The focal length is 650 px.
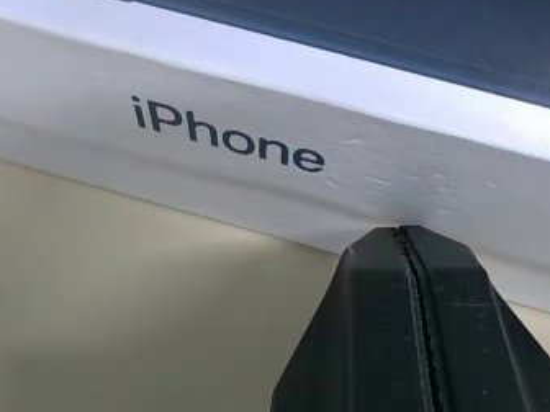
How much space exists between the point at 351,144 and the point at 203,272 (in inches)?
1.70

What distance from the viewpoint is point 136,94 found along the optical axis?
0.088 meters

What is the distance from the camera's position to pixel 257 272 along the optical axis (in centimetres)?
11.3

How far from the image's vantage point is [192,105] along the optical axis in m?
0.087

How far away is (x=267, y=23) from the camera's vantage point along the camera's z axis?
0.088 metres

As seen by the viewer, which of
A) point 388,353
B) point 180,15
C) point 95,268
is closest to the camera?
point 388,353

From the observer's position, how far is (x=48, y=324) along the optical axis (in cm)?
11.0

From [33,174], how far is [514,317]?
88 mm

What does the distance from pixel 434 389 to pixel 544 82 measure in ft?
0.150

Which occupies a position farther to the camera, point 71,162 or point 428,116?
point 71,162

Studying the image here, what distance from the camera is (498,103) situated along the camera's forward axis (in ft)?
0.264

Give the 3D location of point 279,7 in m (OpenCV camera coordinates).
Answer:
(0.001, -0.028, 0.090)

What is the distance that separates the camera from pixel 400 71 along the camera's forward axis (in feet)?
0.273

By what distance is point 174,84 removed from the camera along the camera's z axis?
0.085 metres

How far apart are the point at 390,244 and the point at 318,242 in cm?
2.4

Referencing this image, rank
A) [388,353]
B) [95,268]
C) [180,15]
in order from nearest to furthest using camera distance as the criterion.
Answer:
[388,353]
[180,15]
[95,268]

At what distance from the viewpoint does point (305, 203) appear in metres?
0.098

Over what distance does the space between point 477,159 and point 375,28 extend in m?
0.024

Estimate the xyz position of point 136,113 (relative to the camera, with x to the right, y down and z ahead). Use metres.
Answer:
(-0.019, -0.013, 0.092)

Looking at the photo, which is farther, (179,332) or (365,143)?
(179,332)

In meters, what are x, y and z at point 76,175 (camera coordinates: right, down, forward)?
(-0.035, -0.005, 0.117)

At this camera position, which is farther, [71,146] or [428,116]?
[71,146]
